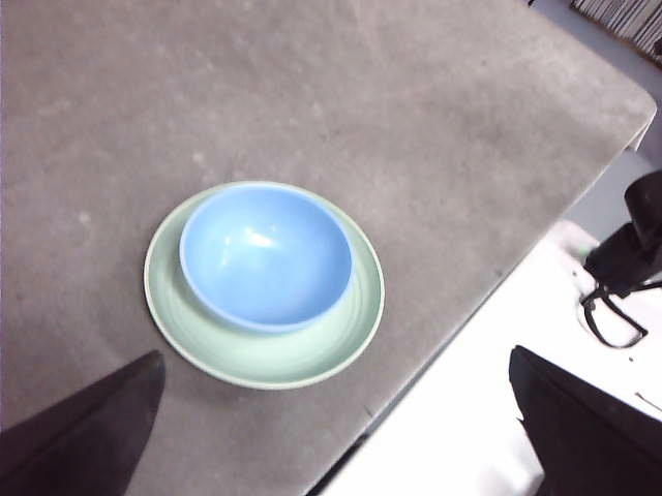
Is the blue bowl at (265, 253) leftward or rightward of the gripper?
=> left
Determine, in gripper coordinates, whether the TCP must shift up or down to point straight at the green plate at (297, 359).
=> down
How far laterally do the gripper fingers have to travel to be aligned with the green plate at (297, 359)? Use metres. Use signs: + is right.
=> -0.035
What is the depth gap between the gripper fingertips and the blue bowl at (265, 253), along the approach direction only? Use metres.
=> 0.298
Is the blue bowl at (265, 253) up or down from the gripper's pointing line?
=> down
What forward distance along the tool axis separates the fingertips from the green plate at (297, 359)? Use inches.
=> 8.7
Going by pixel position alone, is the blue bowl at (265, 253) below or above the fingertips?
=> above
